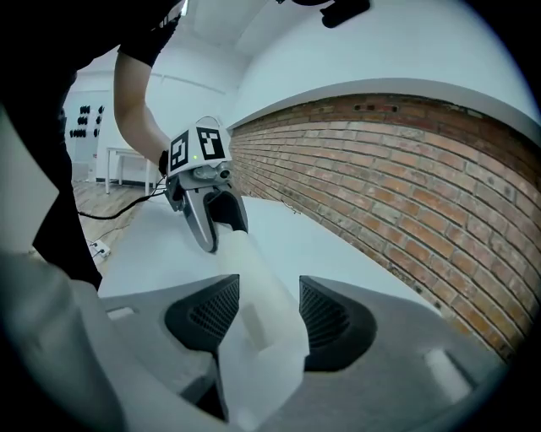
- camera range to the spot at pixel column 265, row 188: 113.1 centimetres
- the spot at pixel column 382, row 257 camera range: 38.7 centimetres
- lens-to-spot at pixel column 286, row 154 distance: 91.5 centimetres
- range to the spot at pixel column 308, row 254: 24.7 centimetres
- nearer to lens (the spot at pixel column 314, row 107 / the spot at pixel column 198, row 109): the spot at pixel column 314, row 107
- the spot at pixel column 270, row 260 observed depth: 22.5 centimetres
